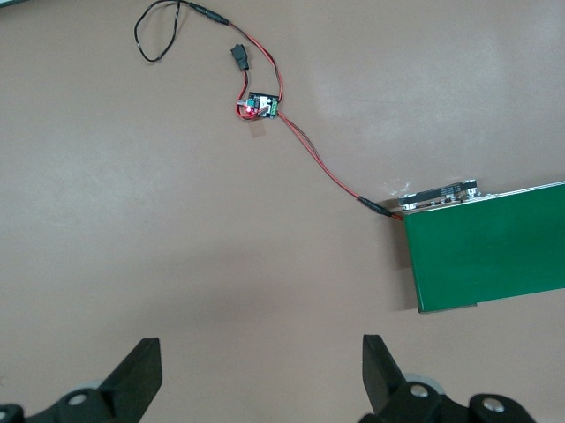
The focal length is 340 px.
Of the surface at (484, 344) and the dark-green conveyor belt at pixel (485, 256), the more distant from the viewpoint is the surface at (484, 344).
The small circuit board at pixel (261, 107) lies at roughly 54.3 cm from the camera.
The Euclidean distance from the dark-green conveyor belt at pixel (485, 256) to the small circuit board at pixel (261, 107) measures 40.1 cm.
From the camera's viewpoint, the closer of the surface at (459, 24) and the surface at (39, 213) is the surface at (459, 24).
